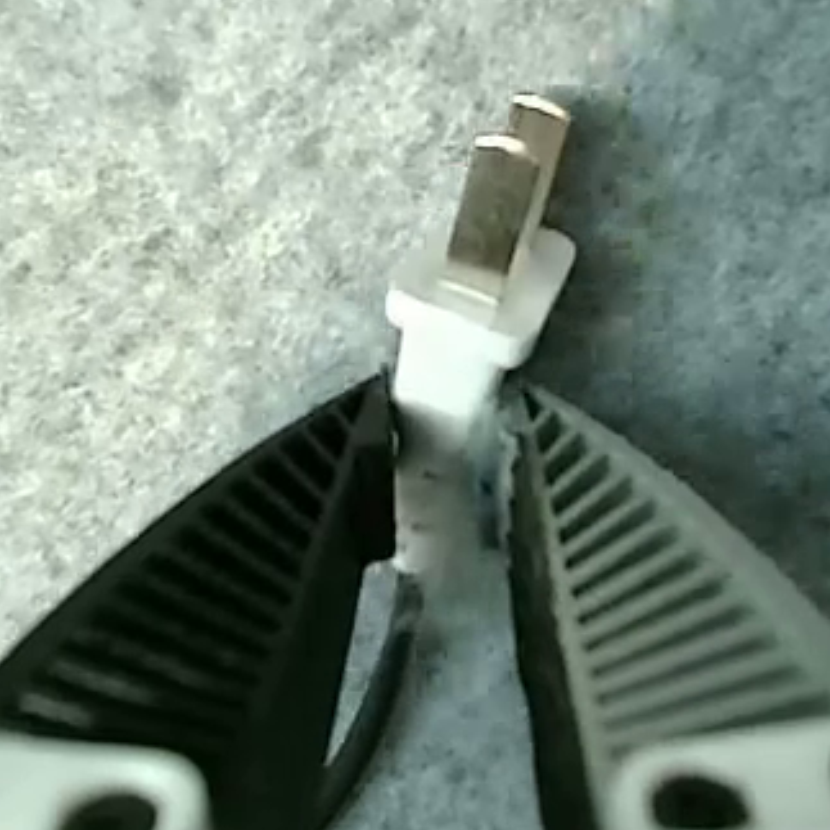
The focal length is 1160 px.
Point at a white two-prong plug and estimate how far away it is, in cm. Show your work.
Location: (471, 299)
Edge pixels: (387, 302), (527, 354)
Span in pixels = √((527 − 387)² + (354 − 302)²) = 149 px
True span ≈ 1.5 cm
Distance = focal length × true span ÷ span in pixels = 1160 × 1.5 ÷ 149 = 11.7 cm
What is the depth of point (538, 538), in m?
0.10
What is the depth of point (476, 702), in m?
0.15
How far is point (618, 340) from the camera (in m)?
0.13
